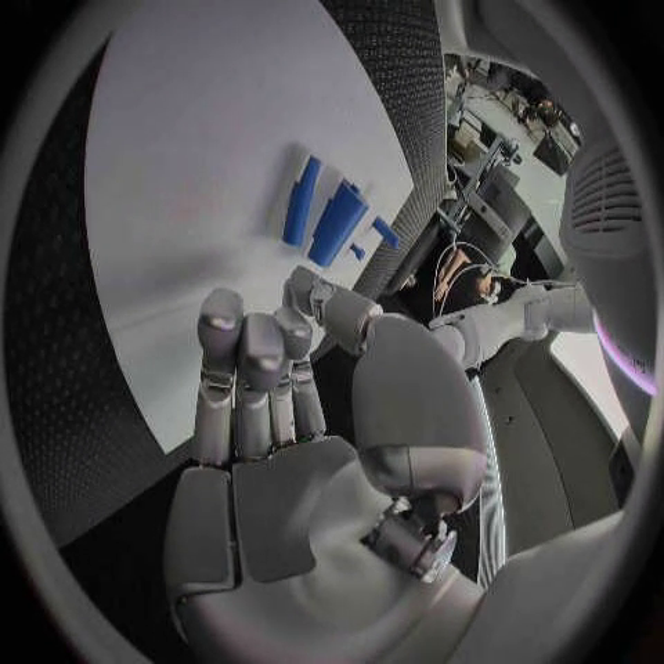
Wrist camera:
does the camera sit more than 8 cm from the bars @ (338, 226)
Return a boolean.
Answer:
true
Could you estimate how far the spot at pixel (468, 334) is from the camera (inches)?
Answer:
13.8 in
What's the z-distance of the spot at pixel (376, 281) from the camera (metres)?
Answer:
0.569 m
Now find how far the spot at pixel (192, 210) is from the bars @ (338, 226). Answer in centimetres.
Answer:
10.4 cm
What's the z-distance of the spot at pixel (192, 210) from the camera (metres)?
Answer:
0.076 m
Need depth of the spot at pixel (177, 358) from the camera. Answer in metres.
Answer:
0.127 m
